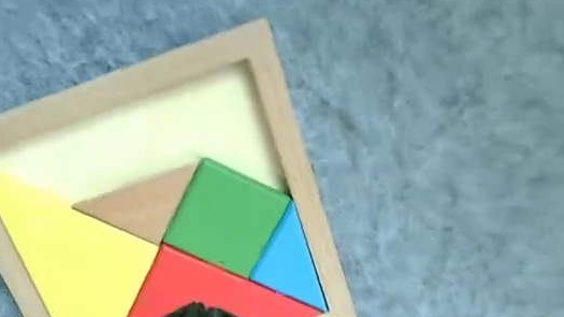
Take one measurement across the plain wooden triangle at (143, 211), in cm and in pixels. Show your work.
Real span ≈ 2.3 cm
Opposite edges: (134, 183), (155, 243)
Apparent span = sqrt((155 - 134)^2 + (243 - 183)^2) = 64 px
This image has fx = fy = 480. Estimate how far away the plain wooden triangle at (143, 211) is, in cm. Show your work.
Distance from the camera = focal length * real span / apparent span = 480 * 2.3 / 64 = 17.2 cm
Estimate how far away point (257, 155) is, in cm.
17.6
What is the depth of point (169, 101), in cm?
17.1
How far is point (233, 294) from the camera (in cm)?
18.5
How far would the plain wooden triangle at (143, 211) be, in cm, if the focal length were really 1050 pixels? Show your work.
Distance from the camera = focal length * real span / apparent span = 1050 * 2.3 / 64 = 37.7 cm
